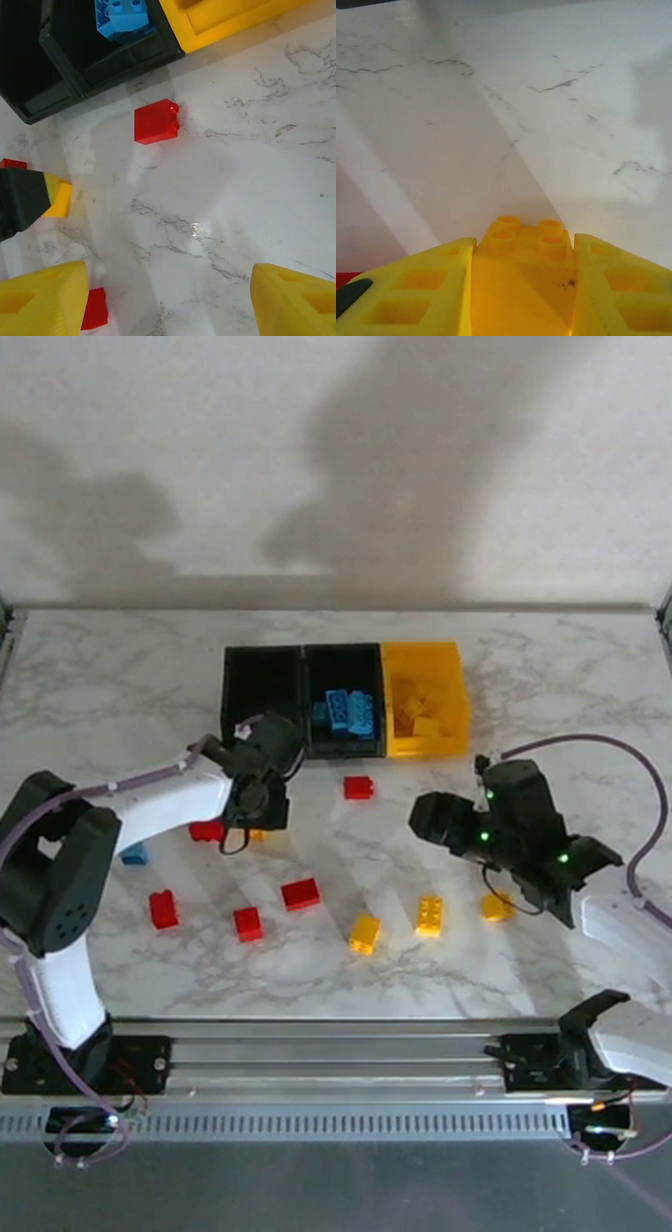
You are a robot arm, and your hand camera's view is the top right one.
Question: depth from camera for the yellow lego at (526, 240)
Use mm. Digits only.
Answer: 94

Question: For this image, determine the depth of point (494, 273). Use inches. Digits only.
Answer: 3.1

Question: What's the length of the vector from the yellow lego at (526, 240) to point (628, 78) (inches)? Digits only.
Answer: 2.8

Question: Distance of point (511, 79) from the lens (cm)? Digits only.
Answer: 10.5

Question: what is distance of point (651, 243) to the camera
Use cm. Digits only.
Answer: 10.6

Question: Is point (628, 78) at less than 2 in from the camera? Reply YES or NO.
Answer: NO.

